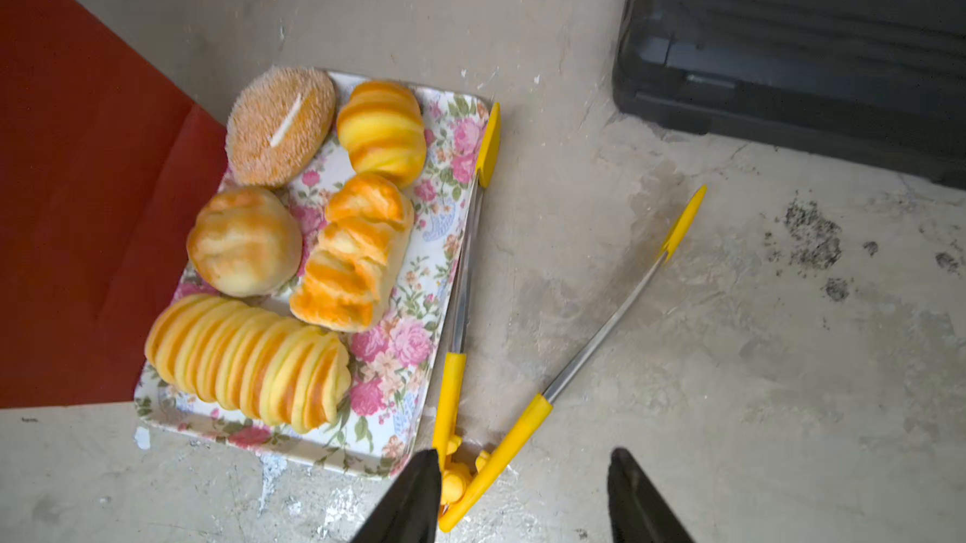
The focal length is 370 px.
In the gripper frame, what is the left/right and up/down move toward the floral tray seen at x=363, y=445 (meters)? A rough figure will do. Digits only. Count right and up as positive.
(-0.12, -0.15)
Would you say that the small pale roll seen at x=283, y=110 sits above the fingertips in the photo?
yes
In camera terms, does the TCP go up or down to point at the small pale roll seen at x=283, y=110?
up
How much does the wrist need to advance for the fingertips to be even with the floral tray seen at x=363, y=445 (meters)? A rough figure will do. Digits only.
0.12
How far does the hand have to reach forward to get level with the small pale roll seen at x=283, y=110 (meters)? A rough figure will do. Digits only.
0.25
